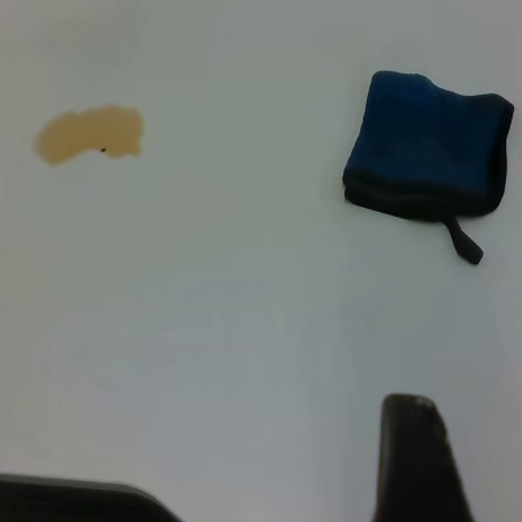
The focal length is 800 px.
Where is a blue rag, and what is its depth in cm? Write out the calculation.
Pixel: (427, 158)
Opposite edges: (358, 140), (503, 185)
Size in pixels = √((503 − 358)² + (185 − 140)²) = 152 px
Physical size ≈ 10.2 cm
Distance from the camera = focal length × physical size / size in pixels = 800 × 10.2 / 152 = 53.7 cm
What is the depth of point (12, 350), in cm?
50.7
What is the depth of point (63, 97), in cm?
62.1
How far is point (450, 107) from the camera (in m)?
0.570
